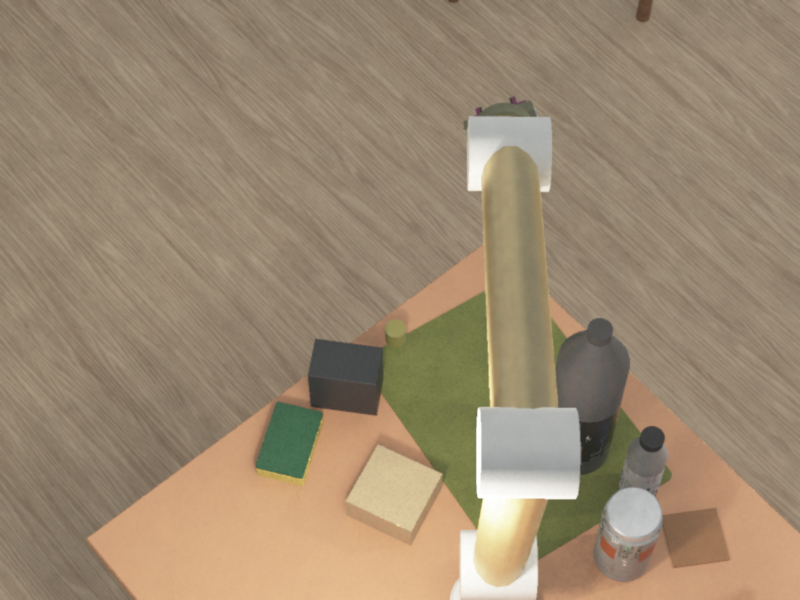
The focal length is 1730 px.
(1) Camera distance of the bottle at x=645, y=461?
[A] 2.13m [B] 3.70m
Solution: [A]
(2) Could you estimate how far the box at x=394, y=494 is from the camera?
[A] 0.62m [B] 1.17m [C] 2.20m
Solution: [C]
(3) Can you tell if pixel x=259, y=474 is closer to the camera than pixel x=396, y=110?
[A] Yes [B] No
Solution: [A]
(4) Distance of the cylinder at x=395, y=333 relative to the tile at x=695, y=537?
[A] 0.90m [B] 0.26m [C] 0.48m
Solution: [C]
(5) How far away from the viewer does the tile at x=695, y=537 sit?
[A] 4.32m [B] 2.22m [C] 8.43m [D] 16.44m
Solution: [B]
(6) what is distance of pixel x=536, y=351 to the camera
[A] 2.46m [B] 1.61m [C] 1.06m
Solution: [B]
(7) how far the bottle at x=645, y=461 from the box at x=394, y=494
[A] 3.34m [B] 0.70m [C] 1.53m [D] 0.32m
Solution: [D]
